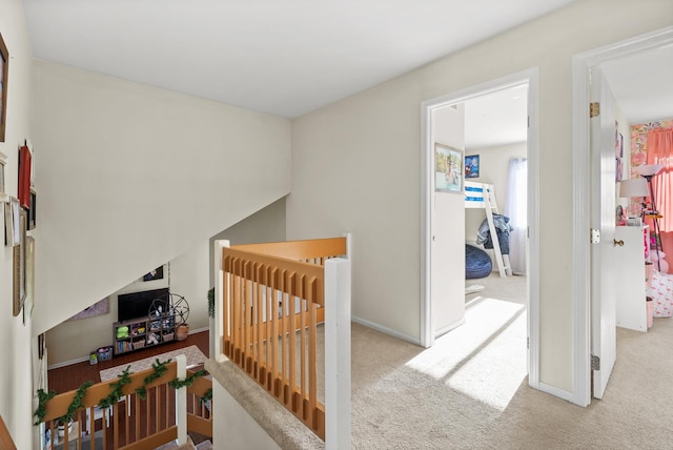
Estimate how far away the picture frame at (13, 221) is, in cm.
136.0
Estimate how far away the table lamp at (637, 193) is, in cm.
312.1
